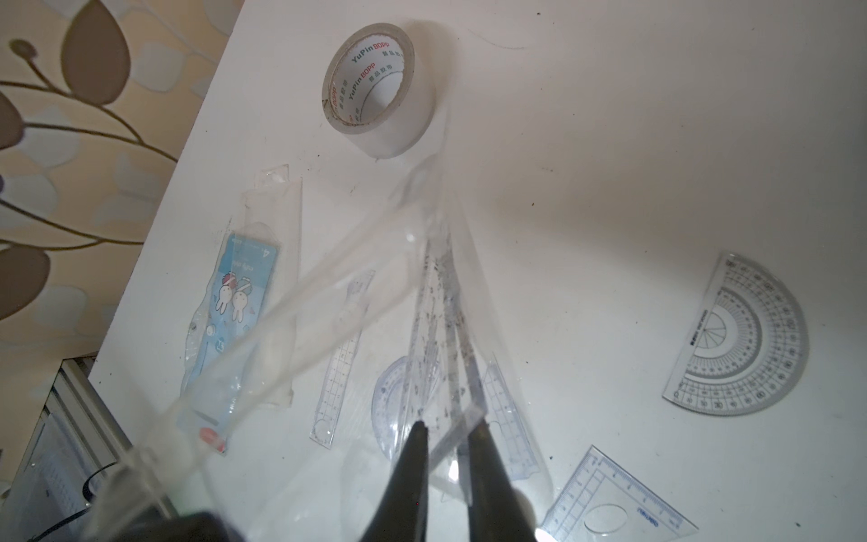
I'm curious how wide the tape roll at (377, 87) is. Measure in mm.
About 105mm.

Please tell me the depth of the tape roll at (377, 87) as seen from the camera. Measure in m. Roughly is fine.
About 0.31m.

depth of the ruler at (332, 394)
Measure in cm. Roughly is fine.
About 29cm.

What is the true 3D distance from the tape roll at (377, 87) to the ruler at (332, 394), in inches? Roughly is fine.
About 11in.

